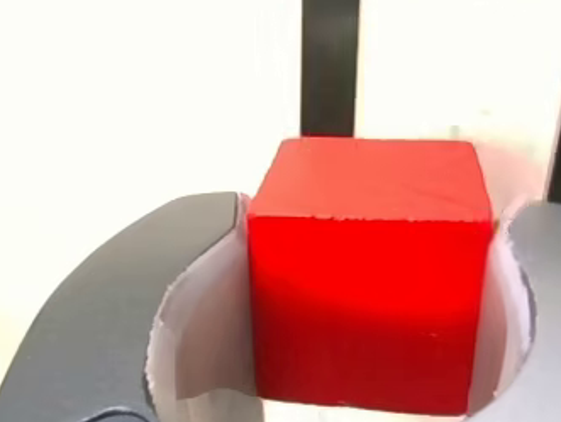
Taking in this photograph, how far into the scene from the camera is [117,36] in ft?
0.728

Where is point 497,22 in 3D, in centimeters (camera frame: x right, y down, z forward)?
(6.3, -5.4, 19.9)

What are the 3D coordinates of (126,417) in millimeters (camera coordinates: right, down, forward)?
(-17, 23, 72)

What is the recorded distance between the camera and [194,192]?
0.785ft

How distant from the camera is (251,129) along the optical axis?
22.6 centimetres

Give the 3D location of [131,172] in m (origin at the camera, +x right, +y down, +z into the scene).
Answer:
(-0.054, -0.014, 0.241)

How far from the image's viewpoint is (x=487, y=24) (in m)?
0.199

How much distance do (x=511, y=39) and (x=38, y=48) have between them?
6.05 inches

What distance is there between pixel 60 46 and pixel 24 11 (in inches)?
0.64

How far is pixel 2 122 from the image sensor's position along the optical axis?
0.243m

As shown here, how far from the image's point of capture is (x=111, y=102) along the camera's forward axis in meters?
0.232

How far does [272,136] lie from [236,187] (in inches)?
0.91

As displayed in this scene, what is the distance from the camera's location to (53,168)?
0.247m

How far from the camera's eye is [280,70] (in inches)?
8.50

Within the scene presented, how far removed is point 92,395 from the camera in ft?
0.246

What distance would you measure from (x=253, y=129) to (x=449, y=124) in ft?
0.209
